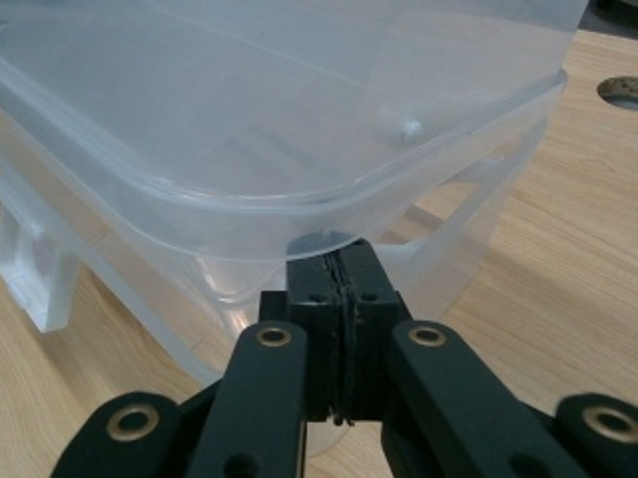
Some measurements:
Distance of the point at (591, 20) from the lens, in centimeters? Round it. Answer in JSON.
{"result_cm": 159}

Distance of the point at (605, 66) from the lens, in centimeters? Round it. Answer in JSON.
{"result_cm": 39}

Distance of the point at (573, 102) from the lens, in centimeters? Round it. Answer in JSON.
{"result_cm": 36}

